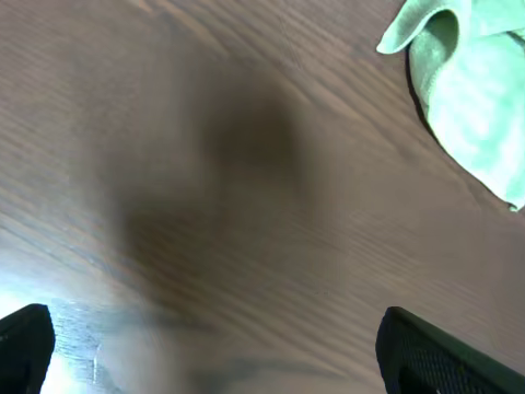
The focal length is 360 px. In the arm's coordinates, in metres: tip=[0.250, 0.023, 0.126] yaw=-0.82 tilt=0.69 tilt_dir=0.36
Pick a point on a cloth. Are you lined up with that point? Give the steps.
Cloth: pixel (485, 47)
Spot straight below the gripper: (145, 285)
Offset right in the image ≈ 0.311 m
Offset up in the image ≈ 0.219 m
Image right, in the arm's axes = (cos(yaw), sin(yaw)) = (cos(-0.82), sin(-0.82)) = (0.682, -0.731)
Image up, in the arm's axes = (-sin(yaw), cos(yaw)) = (0.731, 0.682)
Move = offset right × image right + offset up × image up = 0.311 × (0.682, -0.731) + 0.219 × (0.731, 0.682) = (0.372, -0.078) m
New position = tip + move = (0.250, 0.023) + (0.372, -0.078) = (0.622, -0.055) m
Distance to move = √(0.372² + (-0.078)²) = 0.380 m
Lined up (within 0.02 m)? 0.380 ≥ 0.02, so no
